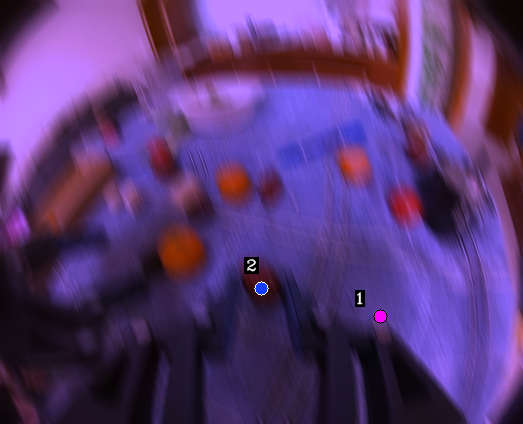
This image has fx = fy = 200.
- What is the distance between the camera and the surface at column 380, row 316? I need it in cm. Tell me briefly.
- 10.7 centimeters.
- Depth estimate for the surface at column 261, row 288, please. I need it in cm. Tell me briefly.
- Depth: 10.9 centimeters.
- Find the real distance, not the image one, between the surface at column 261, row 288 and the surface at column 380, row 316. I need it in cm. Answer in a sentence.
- It comes to 8.5 centimeters.
